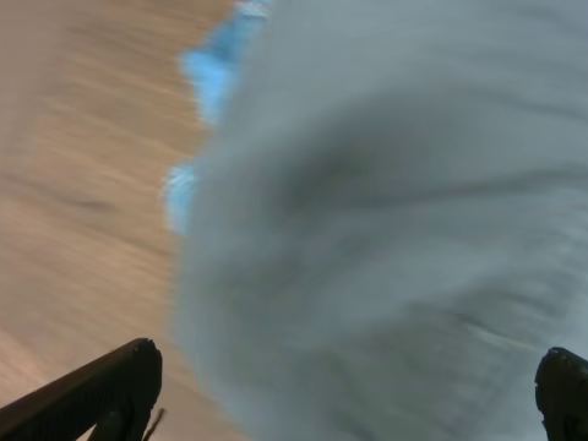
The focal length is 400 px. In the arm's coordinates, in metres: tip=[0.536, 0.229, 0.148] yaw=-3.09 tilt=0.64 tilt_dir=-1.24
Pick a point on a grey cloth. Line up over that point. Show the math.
Grey cloth: at (566, 103)
Spot straight below the gripper: (399, 313)
Offset right in the picture ≈ 0.089 m
Offset up in the picture ≈ 0.110 m
Picture right, in the arm's axes = (cos(yaw), sin(yaw)) = (cos(-3.09), sin(-3.09)) = (-0.999, -0.052)
Picture up, in the arm's axes = (-sin(yaw), cos(yaw)) = (0.052, -0.999)
Move = offset right * picture right + offset up * picture up = 0.089 * (-0.999, -0.052) + 0.110 * (0.052, -0.999) = (-0.083, -0.115) m
Target = tip + move = (0.536, 0.229) + (-0.083, -0.115) = (0.453, 0.114) m
Length of the move = sqrt((-0.083)^2 + (-0.115)^2) = 0.142 m
Already lined up (within 0.02 m)? 0.142 >= 0.02, so no
